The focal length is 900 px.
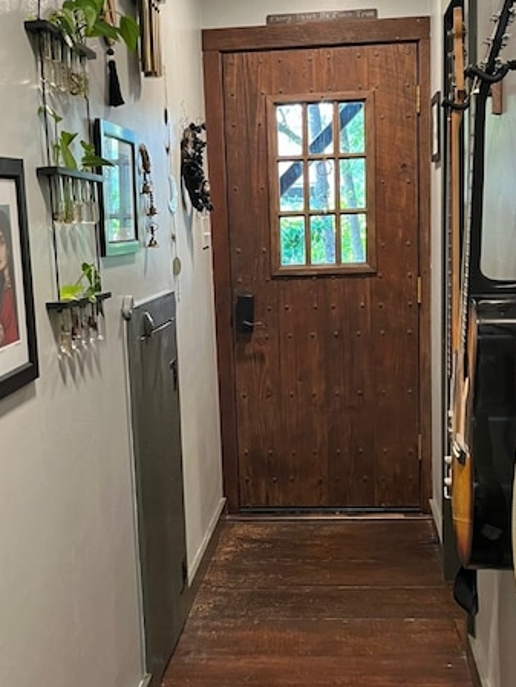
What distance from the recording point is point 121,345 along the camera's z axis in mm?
2335

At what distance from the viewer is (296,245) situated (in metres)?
4.02

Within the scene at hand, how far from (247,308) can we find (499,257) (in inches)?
76.1

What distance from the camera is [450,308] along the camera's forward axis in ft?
8.84

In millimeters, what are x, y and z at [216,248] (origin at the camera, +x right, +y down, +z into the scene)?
(-185, -422, 4019)

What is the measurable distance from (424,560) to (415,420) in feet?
2.42

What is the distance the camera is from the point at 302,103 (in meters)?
3.94

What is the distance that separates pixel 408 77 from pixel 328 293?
978 mm

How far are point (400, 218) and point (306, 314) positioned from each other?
0.59m

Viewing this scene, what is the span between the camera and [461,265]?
7.76 ft

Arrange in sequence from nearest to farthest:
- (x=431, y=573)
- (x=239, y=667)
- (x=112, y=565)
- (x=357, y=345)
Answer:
1. (x=112, y=565)
2. (x=239, y=667)
3. (x=431, y=573)
4. (x=357, y=345)

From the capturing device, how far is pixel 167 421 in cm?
287

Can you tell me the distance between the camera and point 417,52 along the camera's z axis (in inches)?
152

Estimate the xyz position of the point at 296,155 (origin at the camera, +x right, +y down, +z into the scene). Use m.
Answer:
(0.17, -0.83, 3.97)

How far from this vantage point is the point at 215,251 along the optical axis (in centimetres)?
402

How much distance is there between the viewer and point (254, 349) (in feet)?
13.4

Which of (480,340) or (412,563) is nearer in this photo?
(480,340)

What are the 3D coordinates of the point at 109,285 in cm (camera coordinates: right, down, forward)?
(-38, -15, 227)

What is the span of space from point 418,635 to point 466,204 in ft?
4.65

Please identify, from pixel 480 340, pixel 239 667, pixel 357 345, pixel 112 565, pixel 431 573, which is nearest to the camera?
pixel 480 340

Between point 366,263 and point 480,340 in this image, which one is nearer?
point 480,340

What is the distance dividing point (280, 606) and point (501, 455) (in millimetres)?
1793

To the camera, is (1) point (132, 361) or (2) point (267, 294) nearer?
(1) point (132, 361)
